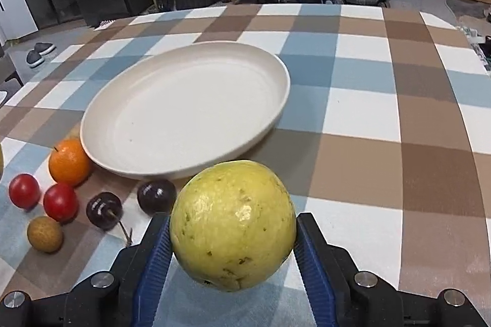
width of the yellow-green round fruit @ [233, 220] (cm)? Round it.
Answer: 5 cm
Quick one: depth of the yellow-green round fruit @ [233, 220] (cm)? Round it.
Answer: 10 cm
how far away is the round cream-coloured shallow plate @ [188, 109] from the camera in this shot
Answer in cm. Round it.
Answer: 34 cm
how far is the round cream-coloured shallow plate @ [188, 109] from the yellow-green round fruit @ [233, 220] in real life
Answer in cm. Round it.
Answer: 26 cm
